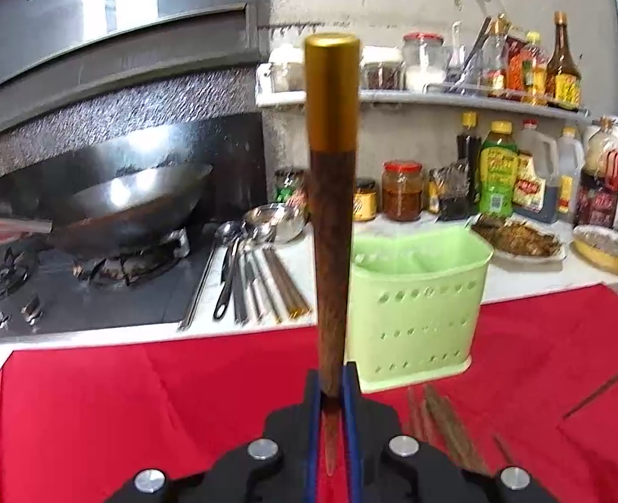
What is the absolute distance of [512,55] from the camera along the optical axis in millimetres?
647

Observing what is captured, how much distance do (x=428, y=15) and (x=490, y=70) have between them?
194 millimetres

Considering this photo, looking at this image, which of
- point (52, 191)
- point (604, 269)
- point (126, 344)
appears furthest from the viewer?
point (52, 191)

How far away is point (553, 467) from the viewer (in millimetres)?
216

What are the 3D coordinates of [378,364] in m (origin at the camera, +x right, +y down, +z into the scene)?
(0.067, 0.107, 0.328)

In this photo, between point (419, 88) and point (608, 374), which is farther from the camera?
point (419, 88)

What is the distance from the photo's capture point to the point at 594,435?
0.760 feet

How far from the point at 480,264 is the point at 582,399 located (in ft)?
0.65

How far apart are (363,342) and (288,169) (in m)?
0.54

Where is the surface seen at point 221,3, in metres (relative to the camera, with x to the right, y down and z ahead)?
(-0.183, -0.516, 0.597)

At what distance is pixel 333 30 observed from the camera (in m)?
0.69

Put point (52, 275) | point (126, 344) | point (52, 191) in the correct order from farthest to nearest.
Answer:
point (52, 191)
point (52, 275)
point (126, 344)

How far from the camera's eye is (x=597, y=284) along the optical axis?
1.564ft

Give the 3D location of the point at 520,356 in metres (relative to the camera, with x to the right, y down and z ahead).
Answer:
(0.247, 0.117, 0.355)

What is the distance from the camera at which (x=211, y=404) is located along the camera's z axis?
0.33 metres

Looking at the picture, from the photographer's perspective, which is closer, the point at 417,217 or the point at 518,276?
the point at 518,276

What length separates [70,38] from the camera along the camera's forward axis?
56.8 cm

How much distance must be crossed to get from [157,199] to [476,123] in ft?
2.34

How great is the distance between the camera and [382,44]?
70.8cm

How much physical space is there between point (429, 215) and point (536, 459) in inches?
26.30

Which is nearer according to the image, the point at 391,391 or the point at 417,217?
the point at 391,391

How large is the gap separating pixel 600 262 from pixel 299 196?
0.64 m

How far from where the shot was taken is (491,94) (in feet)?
2.20
